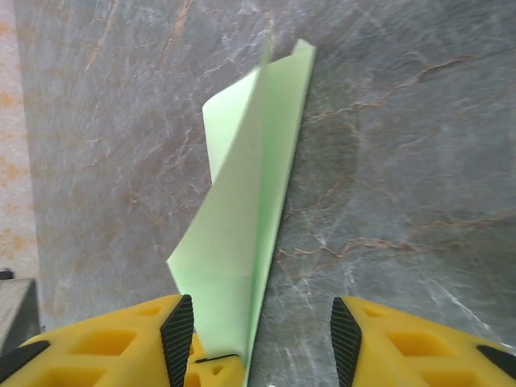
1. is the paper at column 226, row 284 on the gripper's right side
no
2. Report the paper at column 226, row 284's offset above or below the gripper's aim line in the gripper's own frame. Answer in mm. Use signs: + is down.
40
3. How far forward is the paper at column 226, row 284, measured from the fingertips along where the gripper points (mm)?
54
